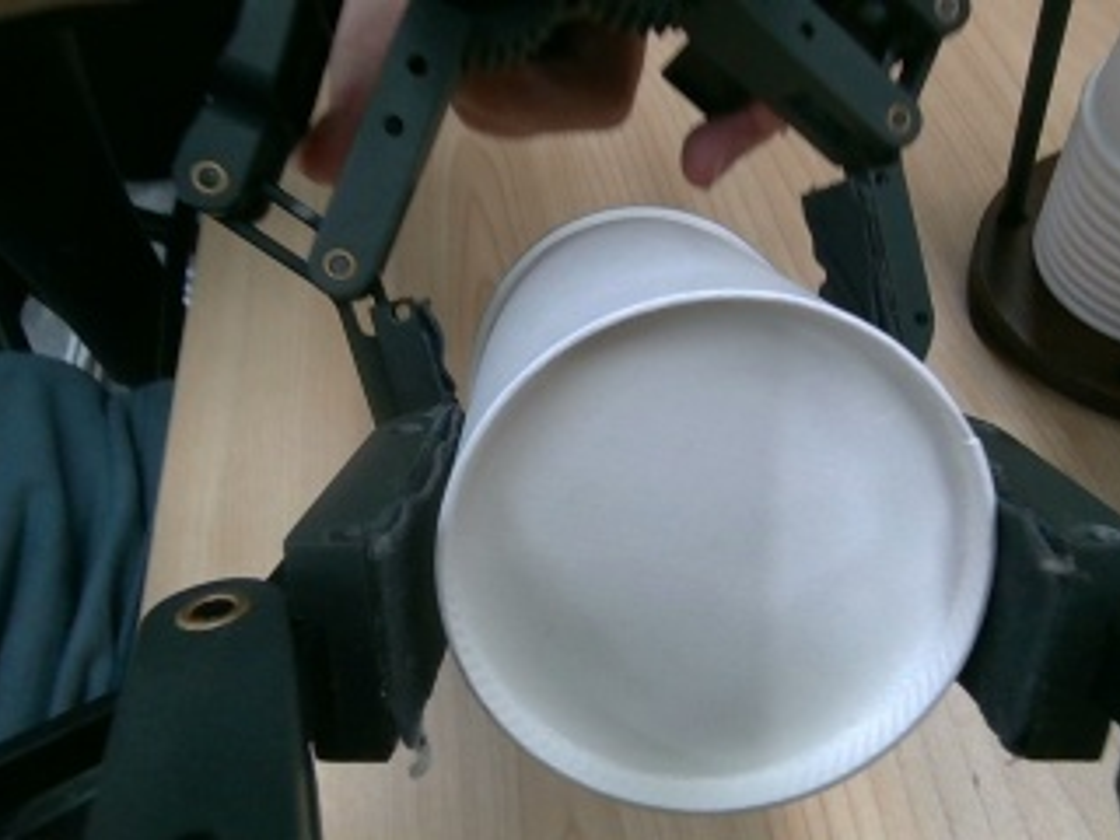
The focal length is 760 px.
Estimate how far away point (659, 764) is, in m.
0.078
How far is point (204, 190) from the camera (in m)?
0.141
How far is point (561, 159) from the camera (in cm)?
31.5
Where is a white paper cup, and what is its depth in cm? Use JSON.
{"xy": [719, 516], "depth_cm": 7.3}
